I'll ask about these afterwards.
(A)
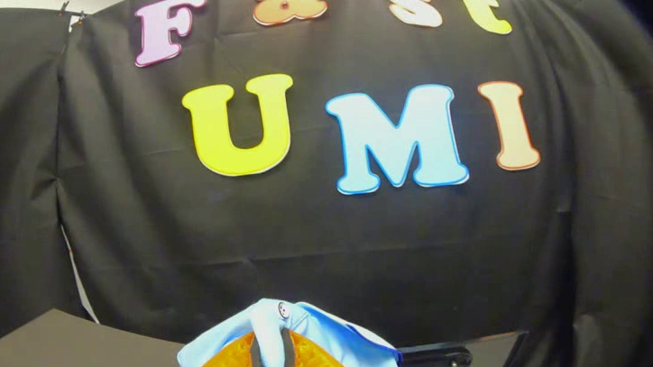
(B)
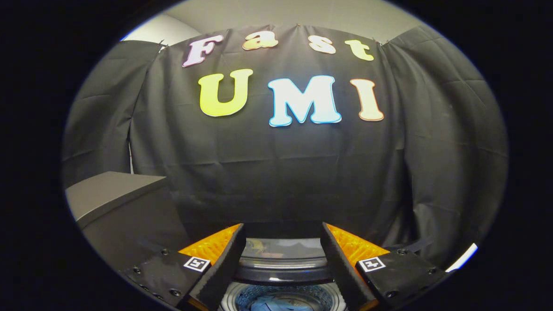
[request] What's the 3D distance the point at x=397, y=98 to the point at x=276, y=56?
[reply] about 0.780 m
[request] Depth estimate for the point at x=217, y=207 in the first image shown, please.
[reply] about 0.813 m
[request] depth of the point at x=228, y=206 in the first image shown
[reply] about 0.816 m
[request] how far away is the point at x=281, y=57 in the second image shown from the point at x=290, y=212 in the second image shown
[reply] about 1.010 m
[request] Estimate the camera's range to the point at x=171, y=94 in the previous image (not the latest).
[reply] about 0.782 m
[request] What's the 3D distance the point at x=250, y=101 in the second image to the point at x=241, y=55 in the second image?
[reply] about 0.408 m
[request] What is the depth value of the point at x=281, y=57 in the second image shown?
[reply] about 0.722 m
